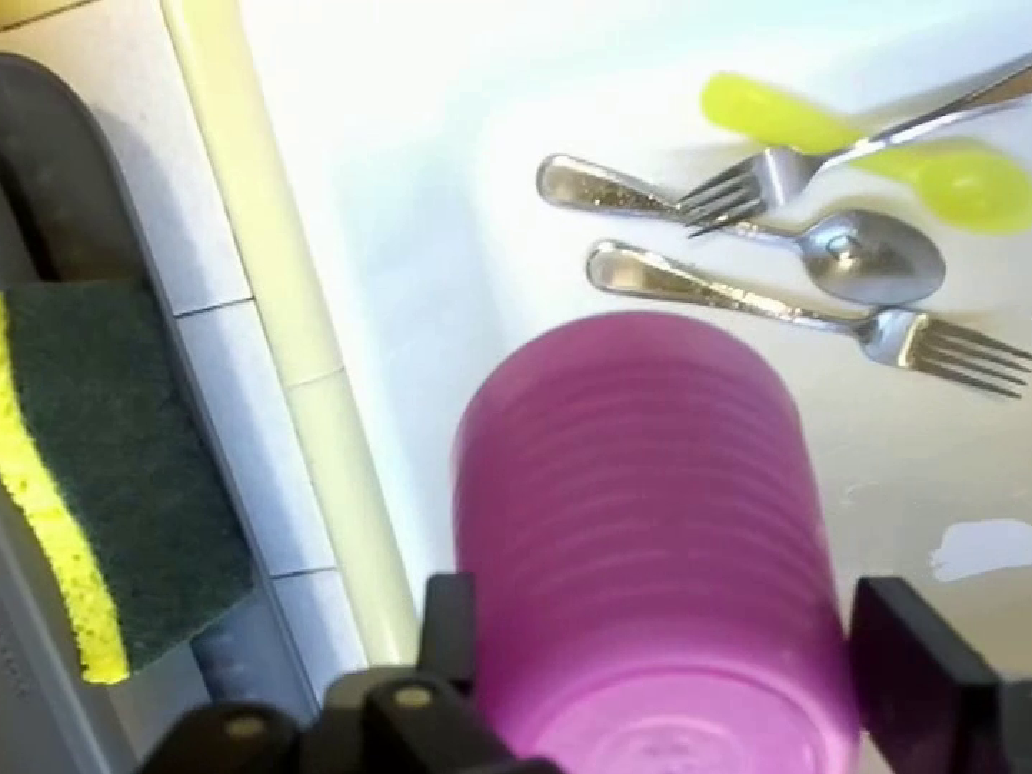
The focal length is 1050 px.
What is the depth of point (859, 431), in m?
0.53
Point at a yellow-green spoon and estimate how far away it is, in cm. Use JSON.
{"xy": [976, 188], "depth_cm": 47.6}
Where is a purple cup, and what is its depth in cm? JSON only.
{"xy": [665, 677], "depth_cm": 14.4}
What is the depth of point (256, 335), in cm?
39.2
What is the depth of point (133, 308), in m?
0.33
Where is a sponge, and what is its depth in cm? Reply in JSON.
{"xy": [87, 431], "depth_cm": 30.8}
